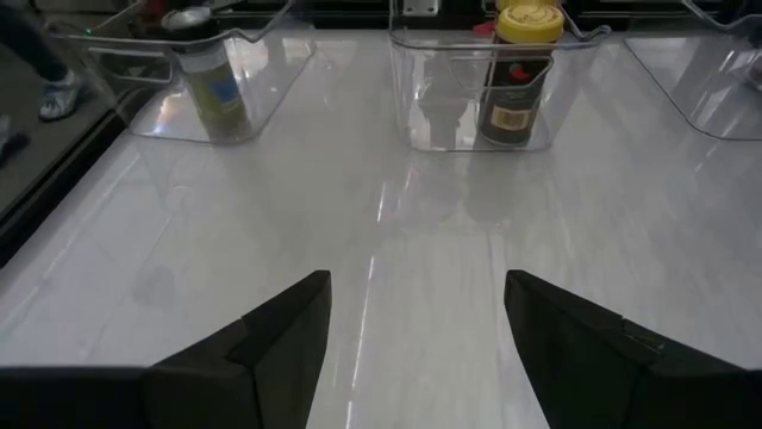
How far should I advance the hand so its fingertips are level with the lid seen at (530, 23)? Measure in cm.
Looks like 22.9 cm.
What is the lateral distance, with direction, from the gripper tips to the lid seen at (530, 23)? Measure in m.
That's 0.100 m right.
